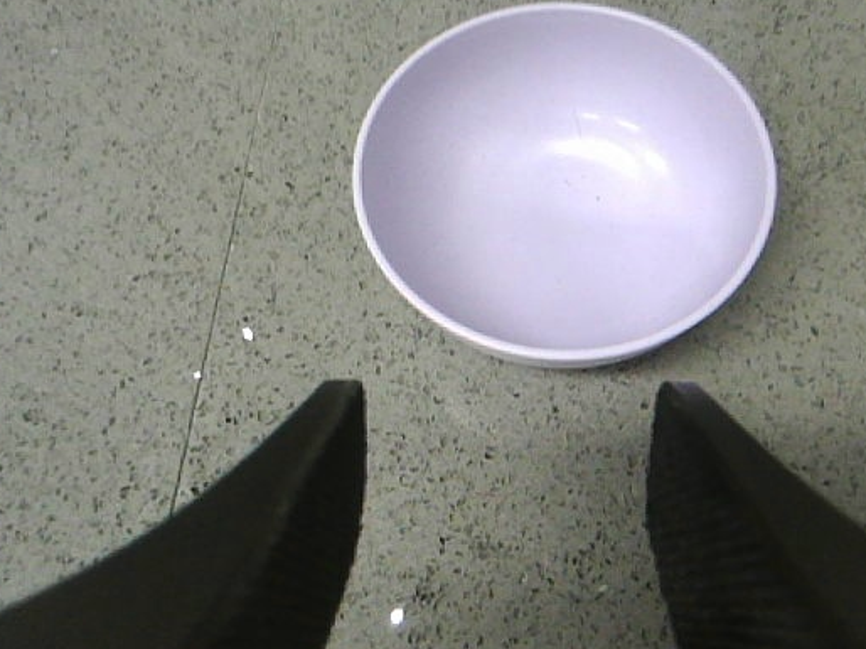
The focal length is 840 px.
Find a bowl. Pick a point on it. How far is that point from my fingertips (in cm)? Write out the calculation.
Where the fingertips would meet: pixel (512, 444), depth ≈ 12.0 cm
Bowl: pixel (565, 167), depth ≈ 31.7 cm
Forward = object depth - fingertip depth = 31.7 - 12.0 = 19.7 cm
Right of the fingertips ≈ 2.0 cm
Down from the fingertips ≈ -5.6 cm
Distance = sqrt(forward^2 + right^2 + down^2) = sqrt(19.7^2 + 2.0^2 + (-5.6)^2) = 20.6 cm
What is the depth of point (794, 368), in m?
0.291
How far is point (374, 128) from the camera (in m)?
0.275
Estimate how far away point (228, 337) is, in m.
0.303
